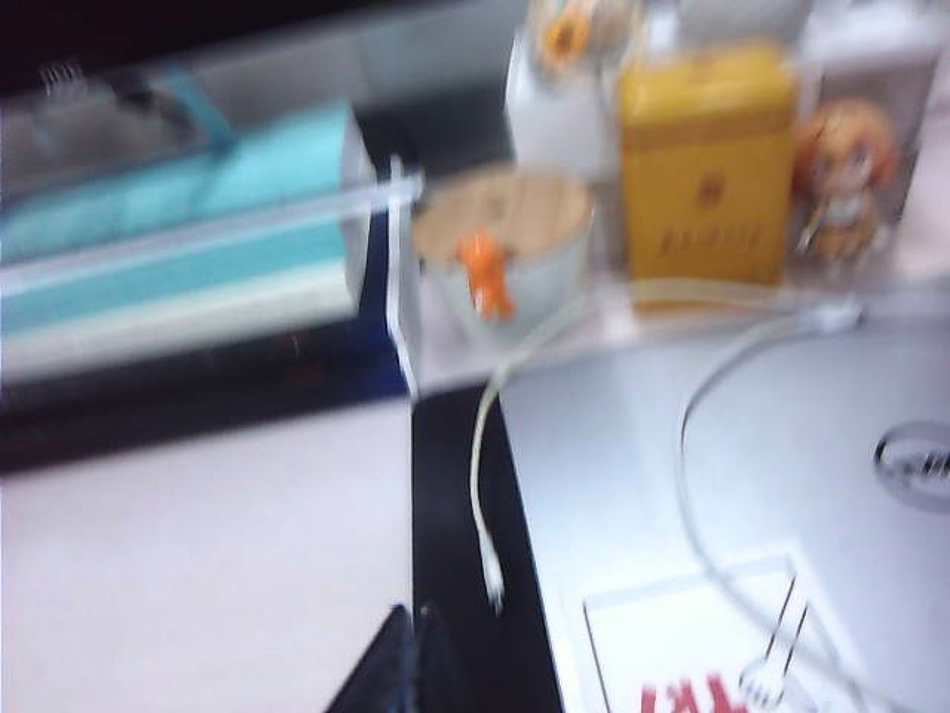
Q1. Compute the distance from the fingertips to the yellow tin @ (705,165).
A1. 30.7 cm in a straight line.

Q2. Determine whether the grey laptop @ (713,507) is within 14 cm of the end-effector fingertips.
A2. no

